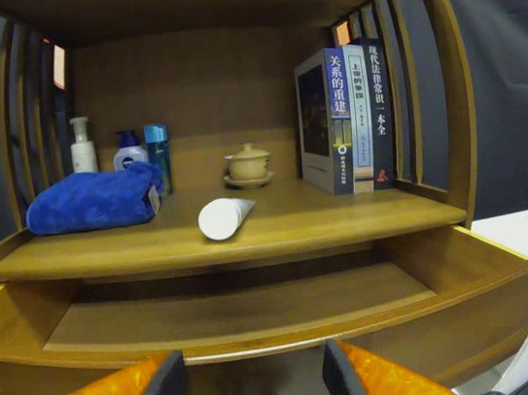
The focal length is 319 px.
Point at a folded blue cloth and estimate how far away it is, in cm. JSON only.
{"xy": [93, 200], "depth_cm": 36.2}
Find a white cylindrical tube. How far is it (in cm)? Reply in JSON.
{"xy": [224, 217], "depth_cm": 29.5}
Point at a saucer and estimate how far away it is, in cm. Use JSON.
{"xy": [250, 184], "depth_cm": 55.0}
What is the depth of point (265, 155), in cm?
54.8
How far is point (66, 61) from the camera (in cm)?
47.5
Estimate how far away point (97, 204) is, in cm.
36.3
